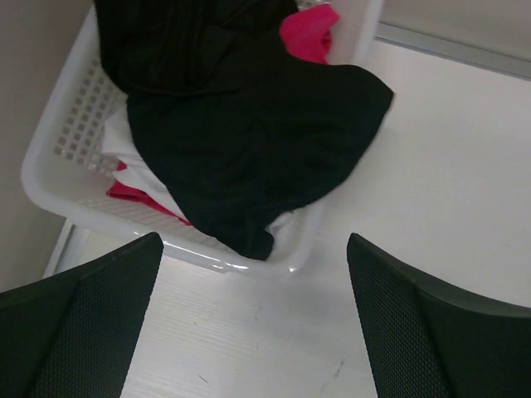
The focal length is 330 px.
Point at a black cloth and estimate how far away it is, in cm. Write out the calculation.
Pixel: (244, 157)
Edges: (175, 199), (312, 63)
Size in the image = √((312 − 175)² + (199 − 63)²) = 193 px
Real size ≈ 17.8 cm
Depth = focal length × real size / size in the image = 330 × 17.8 / 193 = 30.4 cm
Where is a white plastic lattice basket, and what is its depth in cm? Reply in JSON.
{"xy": [67, 180], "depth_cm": 30.9}
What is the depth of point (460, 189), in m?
0.383
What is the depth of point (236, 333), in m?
0.358
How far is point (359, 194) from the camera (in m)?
0.382
